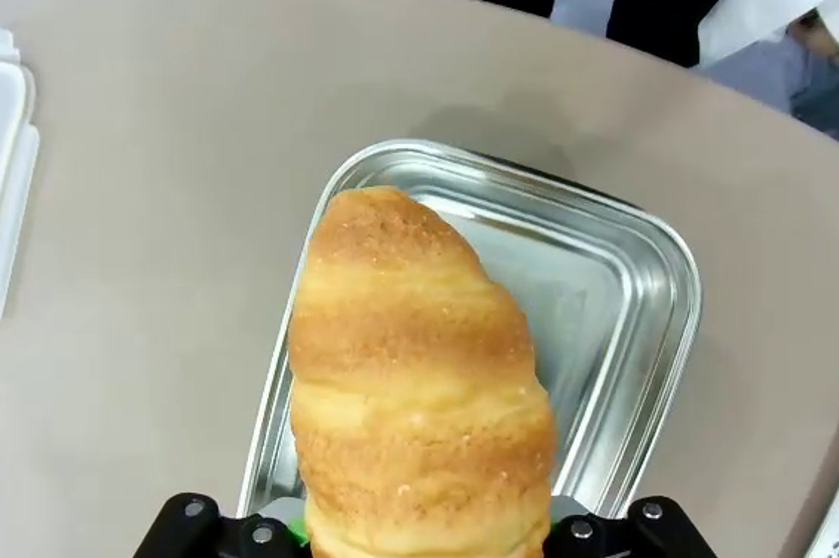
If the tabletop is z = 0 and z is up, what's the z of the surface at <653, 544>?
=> 12.5 cm.
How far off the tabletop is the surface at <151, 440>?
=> 0.0 cm.
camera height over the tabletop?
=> 21.7 cm.
